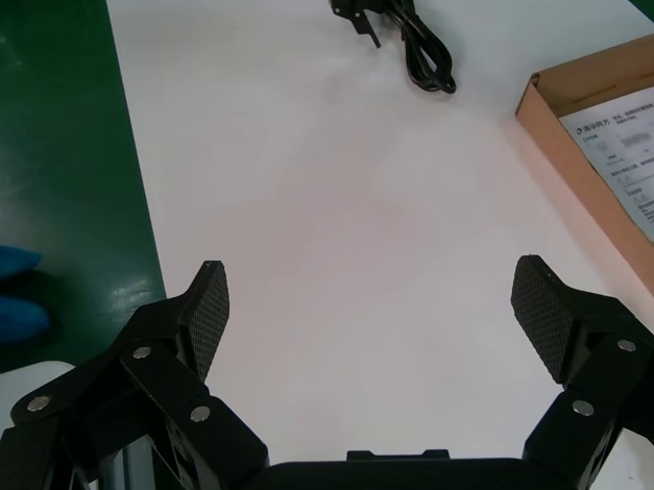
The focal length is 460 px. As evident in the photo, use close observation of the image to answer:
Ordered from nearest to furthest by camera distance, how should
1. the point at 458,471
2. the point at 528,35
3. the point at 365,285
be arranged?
the point at 458,471
the point at 365,285
the point at 528,35

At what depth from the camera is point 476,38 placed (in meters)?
0.491

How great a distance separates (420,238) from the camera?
374mm

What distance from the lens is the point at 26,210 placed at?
1.270 metres

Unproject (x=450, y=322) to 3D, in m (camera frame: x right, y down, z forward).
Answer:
(0.093, 0.059, 0.339)

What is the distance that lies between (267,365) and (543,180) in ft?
0.934

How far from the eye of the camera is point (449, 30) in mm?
498

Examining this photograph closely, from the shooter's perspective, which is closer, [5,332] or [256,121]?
[256,121]

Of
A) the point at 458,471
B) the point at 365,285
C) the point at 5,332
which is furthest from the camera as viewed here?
the point at 5,332

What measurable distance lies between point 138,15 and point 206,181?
0.865 ft

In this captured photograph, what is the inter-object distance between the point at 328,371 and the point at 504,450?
13.0 cm

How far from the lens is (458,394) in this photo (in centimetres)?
31.5

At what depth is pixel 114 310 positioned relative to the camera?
1.130 metres

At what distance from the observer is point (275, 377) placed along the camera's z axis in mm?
323

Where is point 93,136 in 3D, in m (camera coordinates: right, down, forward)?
(-0.707, -0.330, 1.393)

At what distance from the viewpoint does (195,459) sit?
0.249 ft

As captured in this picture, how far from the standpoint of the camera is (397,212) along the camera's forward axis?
0.386 metres

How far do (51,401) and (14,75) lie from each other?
1843 mm

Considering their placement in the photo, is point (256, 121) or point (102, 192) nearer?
point (256, 121)

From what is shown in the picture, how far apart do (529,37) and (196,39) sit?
0.365 m

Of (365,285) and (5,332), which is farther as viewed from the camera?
(5,332)

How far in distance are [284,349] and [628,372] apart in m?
0.267

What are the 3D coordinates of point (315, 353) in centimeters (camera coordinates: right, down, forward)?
(-0.8, 7.9, 33.0)
